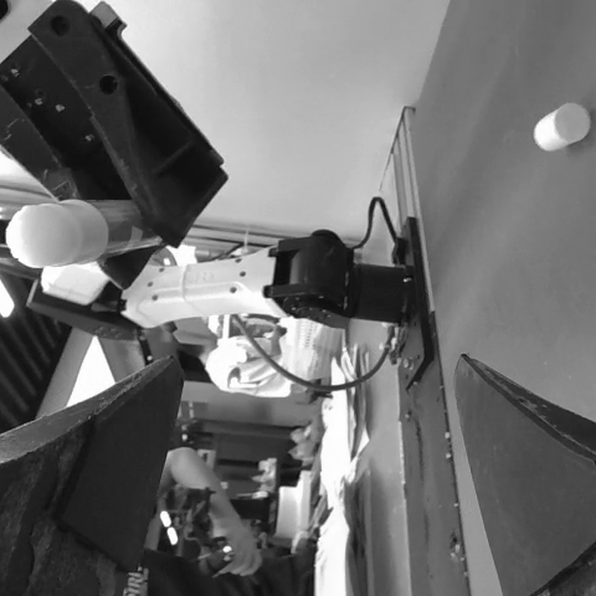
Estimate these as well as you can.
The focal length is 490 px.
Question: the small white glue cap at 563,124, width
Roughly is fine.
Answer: The width across the small white glue cap at 563,124 works out to 19 mm.

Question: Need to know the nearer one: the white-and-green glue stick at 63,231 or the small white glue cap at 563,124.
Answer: Between the white-and-green glue stick at 63,231 and the small white glue cap at 563,124, the one that comes first in depth is the white-and-green glue stick.

